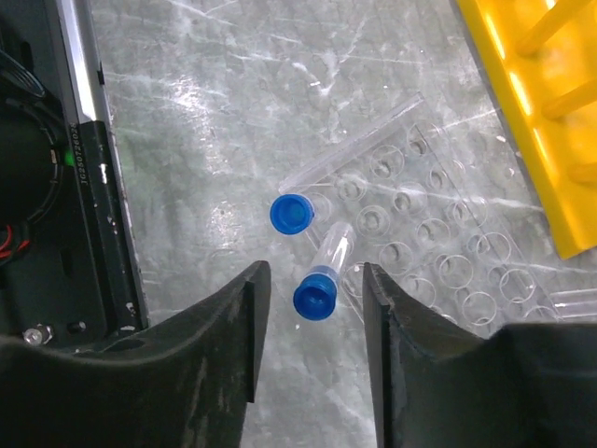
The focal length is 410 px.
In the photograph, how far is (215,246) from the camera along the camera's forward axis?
0.732 ft

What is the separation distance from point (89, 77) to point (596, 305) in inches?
11.47

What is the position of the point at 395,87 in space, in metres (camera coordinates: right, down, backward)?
(0.050, -0.070, -0.204)

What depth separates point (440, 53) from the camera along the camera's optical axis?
7.84 inches

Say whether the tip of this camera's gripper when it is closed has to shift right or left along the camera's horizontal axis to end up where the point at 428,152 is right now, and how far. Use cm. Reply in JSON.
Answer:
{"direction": "right", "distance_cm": 6.0}

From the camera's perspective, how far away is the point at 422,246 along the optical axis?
8.06 inches

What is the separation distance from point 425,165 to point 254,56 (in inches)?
4.20

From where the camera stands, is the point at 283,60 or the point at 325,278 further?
the point at 283,60

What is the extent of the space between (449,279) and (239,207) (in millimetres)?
116

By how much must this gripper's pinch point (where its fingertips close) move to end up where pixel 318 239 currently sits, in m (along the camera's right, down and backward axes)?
(0.004, -0.010, -0.064)

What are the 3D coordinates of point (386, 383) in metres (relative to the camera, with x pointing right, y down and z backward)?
(0.022, 0.039, -0.097)

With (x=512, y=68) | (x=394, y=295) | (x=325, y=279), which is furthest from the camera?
(x=512, y=68)

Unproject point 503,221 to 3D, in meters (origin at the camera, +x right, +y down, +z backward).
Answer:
(0.104, -0.001, -0.198)

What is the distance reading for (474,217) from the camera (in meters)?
0.200

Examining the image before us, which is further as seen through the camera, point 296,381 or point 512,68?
point 296,381

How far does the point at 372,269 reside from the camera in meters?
0.136

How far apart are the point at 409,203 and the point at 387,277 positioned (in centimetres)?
9.0

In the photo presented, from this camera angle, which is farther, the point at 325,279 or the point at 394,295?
the point at 325,279

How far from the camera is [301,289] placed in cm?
12.8

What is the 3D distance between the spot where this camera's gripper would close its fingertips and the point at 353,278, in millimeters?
67

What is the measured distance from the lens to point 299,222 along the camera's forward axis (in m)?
0.127

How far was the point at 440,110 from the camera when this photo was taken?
20.0cm

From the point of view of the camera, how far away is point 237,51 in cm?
21.7

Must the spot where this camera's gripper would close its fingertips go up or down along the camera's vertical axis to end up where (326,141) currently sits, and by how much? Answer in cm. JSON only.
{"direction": "up", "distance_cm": 6.1}

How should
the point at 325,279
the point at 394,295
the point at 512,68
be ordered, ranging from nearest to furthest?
the point at 394,295 < the point at 325,279 < the point at 512,68

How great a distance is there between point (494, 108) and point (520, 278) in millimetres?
87

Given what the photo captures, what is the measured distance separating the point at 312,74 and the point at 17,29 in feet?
0.524
